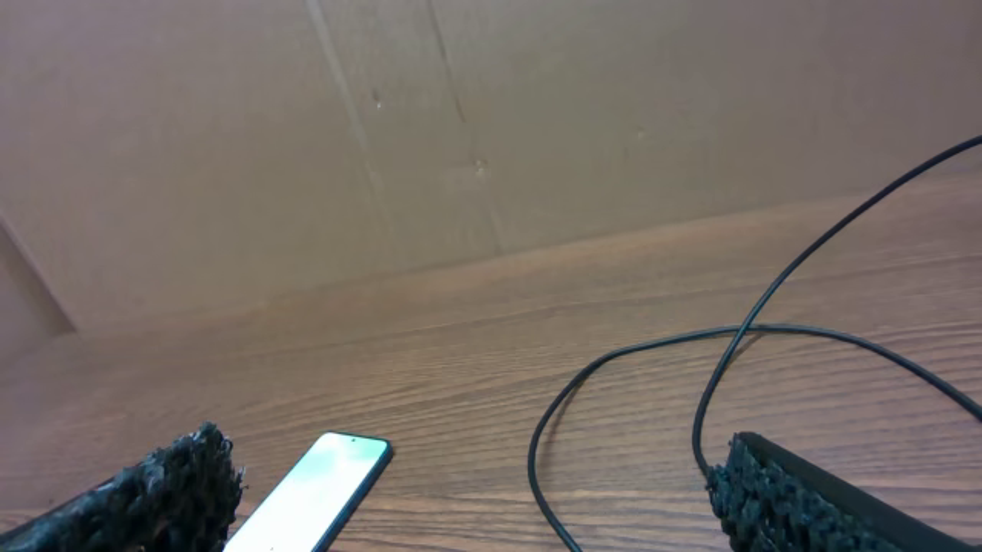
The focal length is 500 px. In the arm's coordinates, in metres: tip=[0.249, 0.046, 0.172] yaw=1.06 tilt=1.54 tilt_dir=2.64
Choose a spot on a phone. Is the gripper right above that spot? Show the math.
Phone: pixel (295, 523)
Spot straight below the gripper: below the picture
Gap right in the picture ~ -0.188 m
Gap up in the picture ~ 0.151 m
Picture right, in the arm's axes = (cos(yaw), sin(yaw)) = (cos(1.06), sin(1.06)) = (0.489, 0.872)
Picture up, in the arm's axes = (-sin(yaw), cos(yaw)) = (-0.872, 0.489)
Move = gap right * picture right + gap up * picture up = -0.188 * (0.489, 0.872) + 0.151 * (-0.872, 0.489) = (-0.224, -0.090) m
New position = tip + move = (0.249, 0.046) + (-0.224, -0.090) = (0.025, -0.044) m
Distance to move = sqrt((-0.224)**2 + (-0.090)**2) = 0.241 m
Lined up (within 0.02 m)? 0.241 >= 0.02, so no
